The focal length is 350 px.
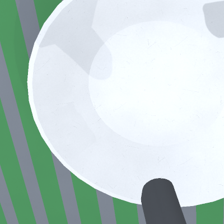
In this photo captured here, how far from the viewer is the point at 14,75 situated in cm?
22.4

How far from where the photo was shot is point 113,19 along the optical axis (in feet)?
0.61

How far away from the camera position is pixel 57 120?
0.696 feet

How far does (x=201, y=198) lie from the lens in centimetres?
21.1

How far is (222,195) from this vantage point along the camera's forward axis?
0.21 meters

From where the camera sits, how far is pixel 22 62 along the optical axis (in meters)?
0.22

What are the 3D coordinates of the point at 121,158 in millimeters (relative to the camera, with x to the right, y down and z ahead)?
(6, 30, 226)

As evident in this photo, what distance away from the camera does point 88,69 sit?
207mm

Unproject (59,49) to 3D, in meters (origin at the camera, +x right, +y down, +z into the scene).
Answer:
(-0.029, -0.035, 0.191)

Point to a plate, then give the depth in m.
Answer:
(167, 85), 0.204 m

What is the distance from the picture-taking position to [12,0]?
0.657ft

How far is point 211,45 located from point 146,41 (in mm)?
33
